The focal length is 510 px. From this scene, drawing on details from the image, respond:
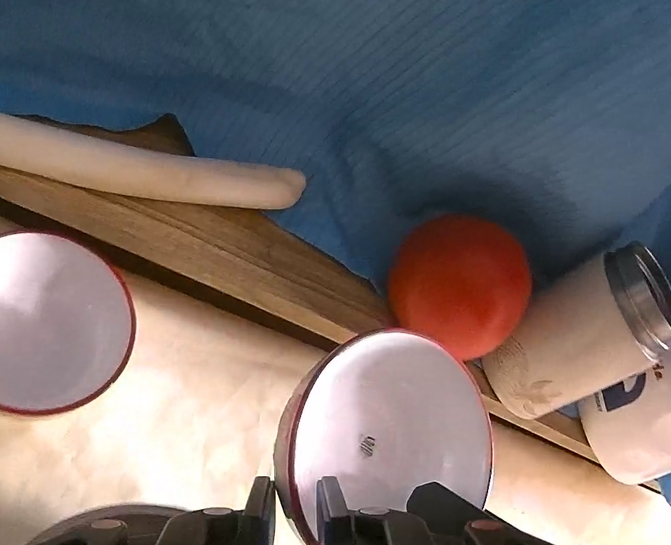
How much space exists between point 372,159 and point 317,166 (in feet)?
0.09

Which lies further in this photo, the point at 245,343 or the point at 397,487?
the point at 245,343

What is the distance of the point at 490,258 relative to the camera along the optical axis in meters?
0.23

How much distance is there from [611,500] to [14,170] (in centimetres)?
46.4

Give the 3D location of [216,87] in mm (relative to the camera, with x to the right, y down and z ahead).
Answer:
(-55, -92, 235)

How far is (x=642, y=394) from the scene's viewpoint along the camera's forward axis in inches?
11.17

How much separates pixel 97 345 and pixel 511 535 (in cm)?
18.4

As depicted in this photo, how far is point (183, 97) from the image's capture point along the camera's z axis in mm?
233

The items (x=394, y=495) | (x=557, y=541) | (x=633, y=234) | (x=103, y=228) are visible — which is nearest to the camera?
(x=394, y=495)

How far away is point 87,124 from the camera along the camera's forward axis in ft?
0.70

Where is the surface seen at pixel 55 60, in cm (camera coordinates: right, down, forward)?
(-12.5, -10.5, 20.0)

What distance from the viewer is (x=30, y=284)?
203mm

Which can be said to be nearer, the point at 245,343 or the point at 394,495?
the point at 394,495

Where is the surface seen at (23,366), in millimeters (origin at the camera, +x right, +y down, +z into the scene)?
(-133, 36, 189)

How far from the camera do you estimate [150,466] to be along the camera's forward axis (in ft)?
0.69

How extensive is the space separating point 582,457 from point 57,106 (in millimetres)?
421

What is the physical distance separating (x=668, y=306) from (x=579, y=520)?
0.22 m

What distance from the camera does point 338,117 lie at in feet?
0.83

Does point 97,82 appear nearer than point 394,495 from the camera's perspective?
No

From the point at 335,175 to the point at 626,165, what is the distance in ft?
0.48

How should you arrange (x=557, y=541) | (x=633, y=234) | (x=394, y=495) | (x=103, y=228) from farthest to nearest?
(x=557, y=541)
(x=633, y=234)
(x=103, y=228)
(x=394, y=495)

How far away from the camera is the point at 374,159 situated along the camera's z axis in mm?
260

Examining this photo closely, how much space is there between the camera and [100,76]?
214 millimetres
